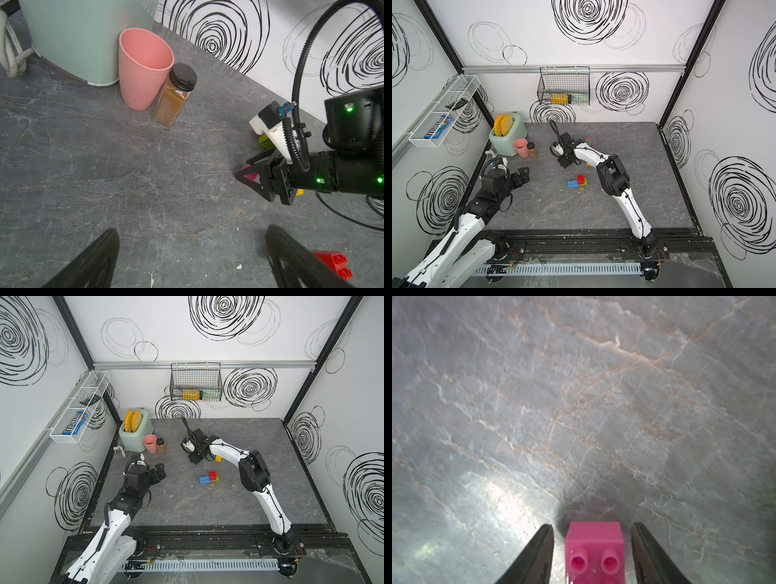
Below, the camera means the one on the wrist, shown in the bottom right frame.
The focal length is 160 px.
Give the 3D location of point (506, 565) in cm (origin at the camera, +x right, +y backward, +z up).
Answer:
(-5.1, -11.0, -7.8)

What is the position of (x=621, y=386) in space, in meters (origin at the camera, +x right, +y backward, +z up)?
(0.023, -0.099, 0.031)

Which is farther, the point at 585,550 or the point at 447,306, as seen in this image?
the point at 447,306

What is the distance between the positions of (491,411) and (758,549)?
186 mm

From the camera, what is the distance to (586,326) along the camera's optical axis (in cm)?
10.0

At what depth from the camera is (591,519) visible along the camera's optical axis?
0.104 metres

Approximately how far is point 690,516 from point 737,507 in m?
0.029

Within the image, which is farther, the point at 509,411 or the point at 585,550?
the point at 509,411

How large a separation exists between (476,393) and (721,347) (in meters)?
0.156

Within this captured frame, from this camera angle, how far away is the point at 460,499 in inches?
4.39

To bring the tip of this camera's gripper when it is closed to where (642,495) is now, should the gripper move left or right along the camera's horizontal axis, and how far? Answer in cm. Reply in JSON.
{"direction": "right", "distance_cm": 3.1}

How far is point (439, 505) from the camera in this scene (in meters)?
0.113

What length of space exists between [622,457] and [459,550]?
0.403ft

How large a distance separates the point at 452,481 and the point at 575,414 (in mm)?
92

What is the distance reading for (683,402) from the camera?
0.096 metres

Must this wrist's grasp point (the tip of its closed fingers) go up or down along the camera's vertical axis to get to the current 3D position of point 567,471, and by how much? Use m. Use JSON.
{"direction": "up", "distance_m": 0.031}

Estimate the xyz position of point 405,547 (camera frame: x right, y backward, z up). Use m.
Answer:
(-0.122, -0.116, -0.068)

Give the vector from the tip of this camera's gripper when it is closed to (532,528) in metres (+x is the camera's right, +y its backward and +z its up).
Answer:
(-0.039, -0.012, -0.004)

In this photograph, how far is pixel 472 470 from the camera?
110 millimetres

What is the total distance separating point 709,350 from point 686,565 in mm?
125

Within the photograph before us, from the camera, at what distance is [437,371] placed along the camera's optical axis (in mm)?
111

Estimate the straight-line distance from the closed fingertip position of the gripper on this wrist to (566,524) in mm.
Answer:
20

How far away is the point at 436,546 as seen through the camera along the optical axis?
4.50 inches

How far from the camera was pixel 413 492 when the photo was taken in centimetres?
11.5
